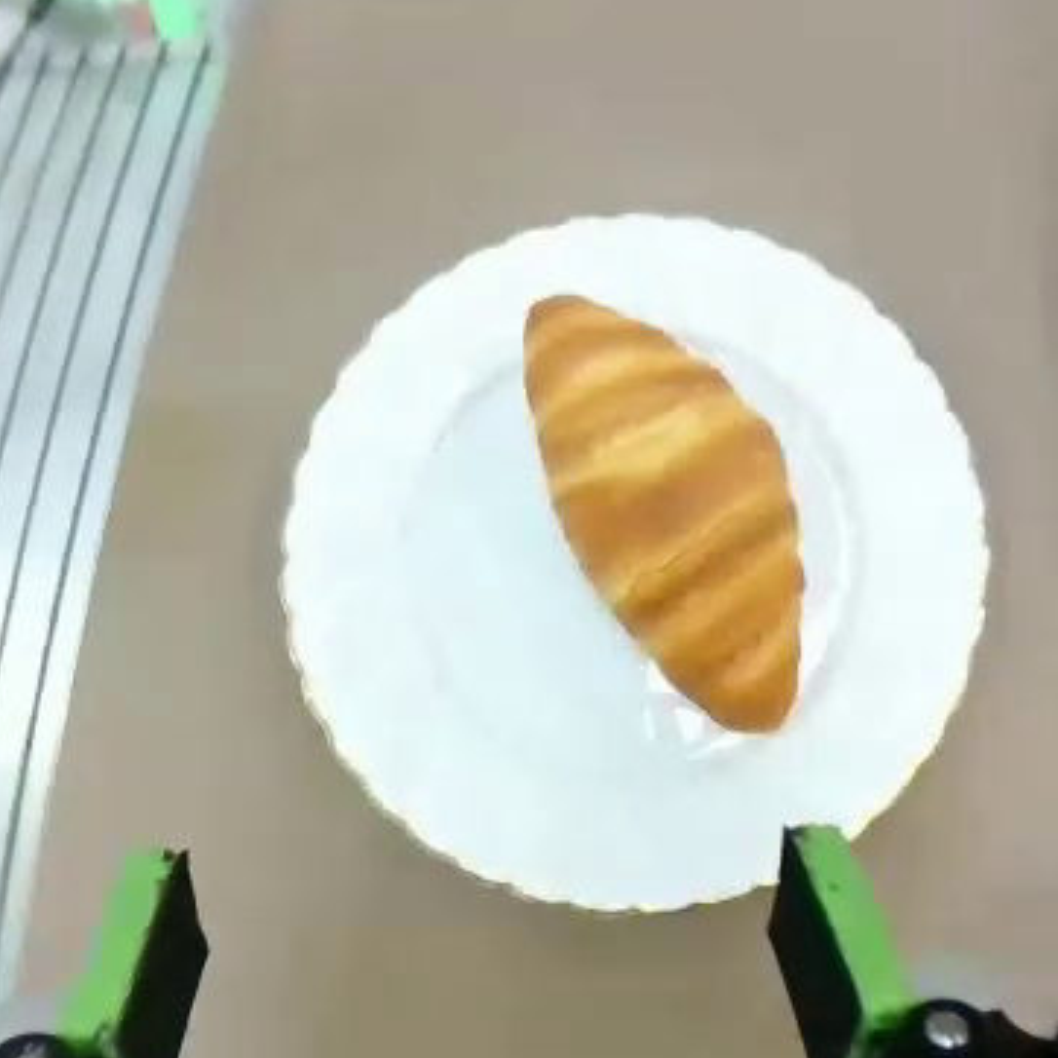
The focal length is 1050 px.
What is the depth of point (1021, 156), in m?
0.324
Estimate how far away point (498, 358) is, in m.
0.345
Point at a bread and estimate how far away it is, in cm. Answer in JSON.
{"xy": [670, 510], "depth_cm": 28.5}
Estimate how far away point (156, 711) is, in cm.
36.2
